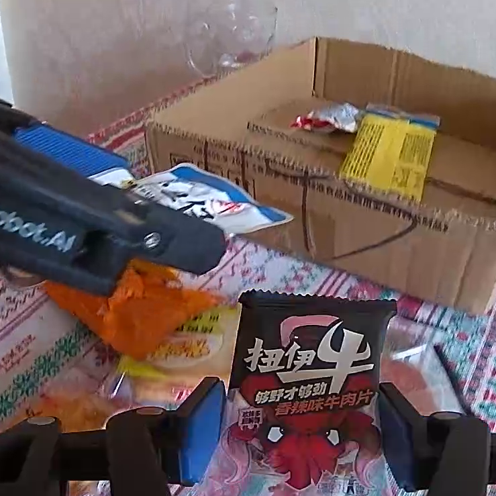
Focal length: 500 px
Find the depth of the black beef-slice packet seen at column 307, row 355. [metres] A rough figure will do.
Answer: 0.15 metres
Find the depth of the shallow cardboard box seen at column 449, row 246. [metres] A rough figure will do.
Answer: 0.25 metres
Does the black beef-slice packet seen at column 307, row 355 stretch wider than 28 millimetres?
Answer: Yep
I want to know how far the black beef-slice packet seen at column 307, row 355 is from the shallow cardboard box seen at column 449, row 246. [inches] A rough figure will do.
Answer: 5 inches
